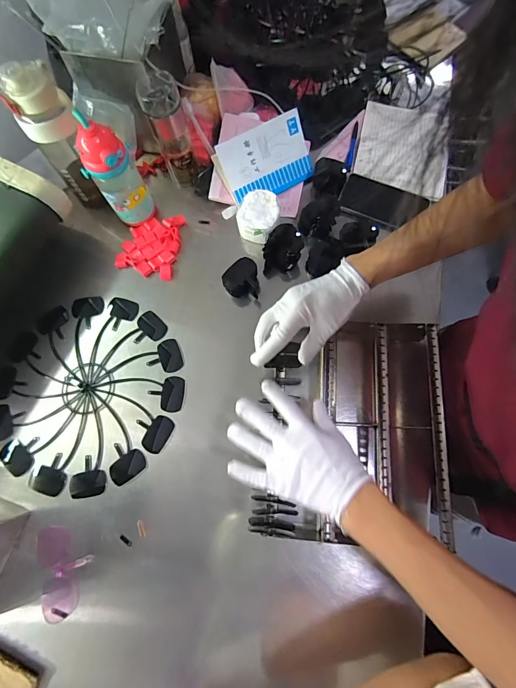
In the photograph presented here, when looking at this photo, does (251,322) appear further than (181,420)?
Yes

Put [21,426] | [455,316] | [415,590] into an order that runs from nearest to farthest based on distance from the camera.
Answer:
1. [415,590]
2. [21,426]
3. [455,316]

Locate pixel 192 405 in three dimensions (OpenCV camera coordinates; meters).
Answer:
(-0.109, 0.100, 0.577)

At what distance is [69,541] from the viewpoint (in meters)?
0.541

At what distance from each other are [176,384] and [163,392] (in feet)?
0.087

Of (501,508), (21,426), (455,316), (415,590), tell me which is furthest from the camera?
(455,316)

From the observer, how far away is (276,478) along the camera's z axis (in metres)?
0.431

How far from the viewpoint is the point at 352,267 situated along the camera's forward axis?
450 mm

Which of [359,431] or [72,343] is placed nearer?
[359,431]

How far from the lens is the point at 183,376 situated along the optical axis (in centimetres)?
59.3

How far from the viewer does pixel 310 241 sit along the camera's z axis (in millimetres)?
644

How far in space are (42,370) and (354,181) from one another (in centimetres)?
67.3

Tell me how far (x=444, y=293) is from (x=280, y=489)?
0.512m

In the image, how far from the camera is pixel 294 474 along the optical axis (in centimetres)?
42.4

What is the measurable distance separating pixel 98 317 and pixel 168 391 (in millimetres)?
197

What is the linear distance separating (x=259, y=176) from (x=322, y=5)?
1.379 ft

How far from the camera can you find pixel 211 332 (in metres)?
0.630

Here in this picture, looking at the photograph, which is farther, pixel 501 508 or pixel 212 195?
pixel 212 195

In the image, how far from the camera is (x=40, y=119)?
48.9 centimetres

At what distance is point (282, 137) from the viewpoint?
0.629 m

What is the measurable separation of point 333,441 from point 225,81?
26.77 inches

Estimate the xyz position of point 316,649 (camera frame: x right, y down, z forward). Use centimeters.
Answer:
(8.7, 45.8, 55.7)

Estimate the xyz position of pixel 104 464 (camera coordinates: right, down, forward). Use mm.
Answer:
(-246, 190, 563)
